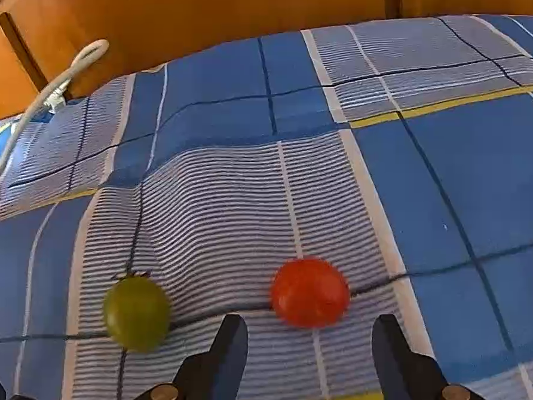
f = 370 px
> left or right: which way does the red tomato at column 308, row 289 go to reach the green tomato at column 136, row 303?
Left.
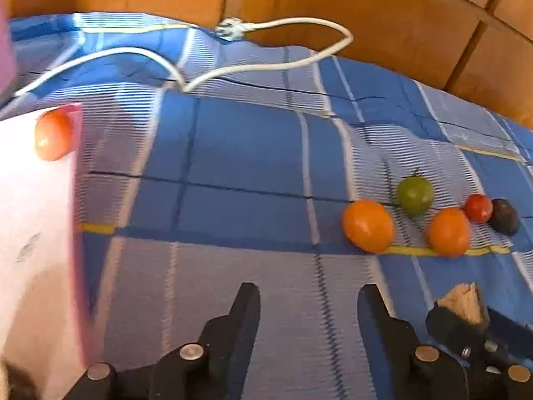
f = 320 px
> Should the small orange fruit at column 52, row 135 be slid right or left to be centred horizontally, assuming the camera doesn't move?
Right.
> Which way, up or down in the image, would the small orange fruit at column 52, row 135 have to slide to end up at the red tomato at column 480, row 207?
Down.
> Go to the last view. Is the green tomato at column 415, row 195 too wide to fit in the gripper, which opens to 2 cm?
Yep.
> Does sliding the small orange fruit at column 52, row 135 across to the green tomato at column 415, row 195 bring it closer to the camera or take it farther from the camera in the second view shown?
Farther.
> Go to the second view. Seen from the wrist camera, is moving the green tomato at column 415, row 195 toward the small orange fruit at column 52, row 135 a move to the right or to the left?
Left.
